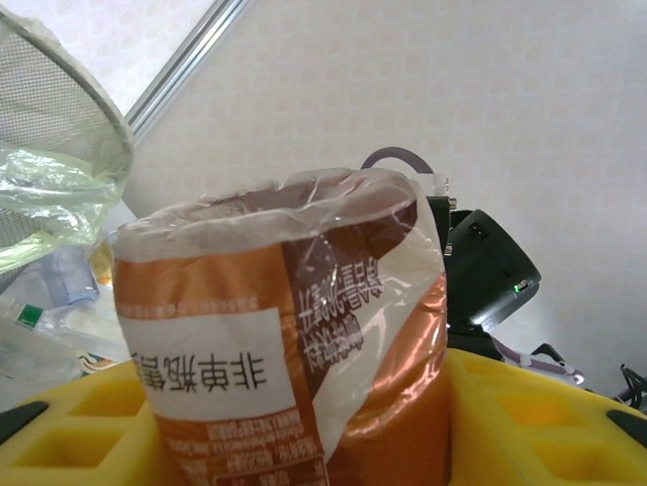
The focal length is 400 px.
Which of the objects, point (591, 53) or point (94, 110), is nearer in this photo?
point (94, 110)

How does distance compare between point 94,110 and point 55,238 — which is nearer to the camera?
point 55,238

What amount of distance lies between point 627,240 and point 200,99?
0.84 metres

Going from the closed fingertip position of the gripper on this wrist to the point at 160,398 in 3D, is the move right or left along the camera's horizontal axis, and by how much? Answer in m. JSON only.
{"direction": "left", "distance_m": 0.026}

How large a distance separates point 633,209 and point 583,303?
174mm

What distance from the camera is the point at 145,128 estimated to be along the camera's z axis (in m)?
0.87

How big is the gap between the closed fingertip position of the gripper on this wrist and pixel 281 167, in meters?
0.73

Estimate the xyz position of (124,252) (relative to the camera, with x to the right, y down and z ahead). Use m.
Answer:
(-0.031, 0.002, 0.061)

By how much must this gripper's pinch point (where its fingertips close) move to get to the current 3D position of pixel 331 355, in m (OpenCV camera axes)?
(0.000, -0.012, -0.033)

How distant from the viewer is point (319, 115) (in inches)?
30.31

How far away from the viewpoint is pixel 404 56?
71.8 centimetres

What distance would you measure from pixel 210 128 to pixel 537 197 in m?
0.65

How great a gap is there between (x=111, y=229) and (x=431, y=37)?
2.244 ft

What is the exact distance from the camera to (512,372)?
0.08 meters

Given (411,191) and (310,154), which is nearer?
(411,191)

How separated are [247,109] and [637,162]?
2.314 ft

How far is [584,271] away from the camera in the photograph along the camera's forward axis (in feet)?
2.21

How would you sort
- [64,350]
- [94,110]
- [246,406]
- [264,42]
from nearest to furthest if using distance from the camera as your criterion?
[246,406], [94,110], [64,350], [264,42]

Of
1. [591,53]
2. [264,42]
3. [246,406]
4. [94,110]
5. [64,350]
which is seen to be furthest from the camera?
[264,42]

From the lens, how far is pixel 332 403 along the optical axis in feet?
0.20

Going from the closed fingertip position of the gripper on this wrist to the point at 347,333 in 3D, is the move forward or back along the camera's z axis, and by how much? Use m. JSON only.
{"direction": "back", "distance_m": 0.032}

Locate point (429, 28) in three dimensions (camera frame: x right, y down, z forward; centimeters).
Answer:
(19.1, -37.9, 70.3)

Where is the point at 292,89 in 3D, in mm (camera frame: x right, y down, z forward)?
(-58, -300, 781)

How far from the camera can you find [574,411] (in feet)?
0.21

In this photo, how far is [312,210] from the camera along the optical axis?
0.07 metres

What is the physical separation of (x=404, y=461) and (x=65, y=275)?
0.59 meters

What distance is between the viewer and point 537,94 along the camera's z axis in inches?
26.27
